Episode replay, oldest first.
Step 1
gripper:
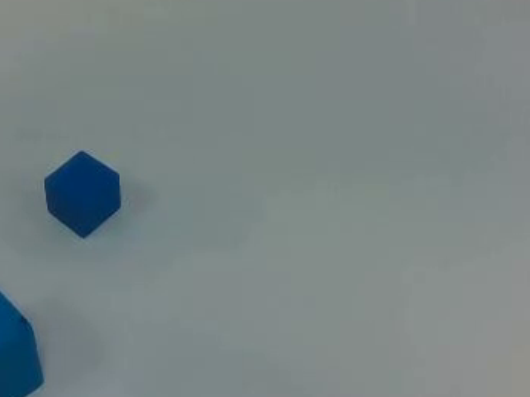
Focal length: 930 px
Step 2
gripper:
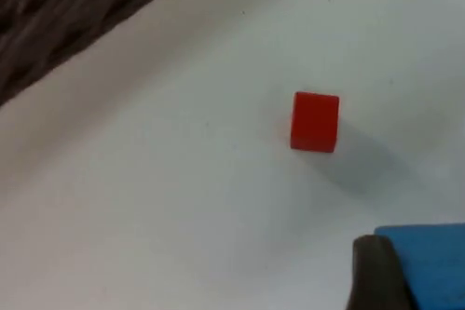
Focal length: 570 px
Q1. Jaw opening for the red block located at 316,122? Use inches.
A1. 1.1in

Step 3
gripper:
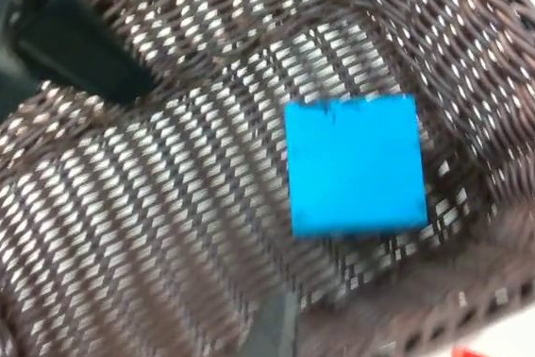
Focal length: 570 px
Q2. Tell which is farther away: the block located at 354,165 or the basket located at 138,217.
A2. the basket

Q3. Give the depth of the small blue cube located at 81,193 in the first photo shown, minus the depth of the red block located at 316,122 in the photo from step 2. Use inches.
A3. 5.4in

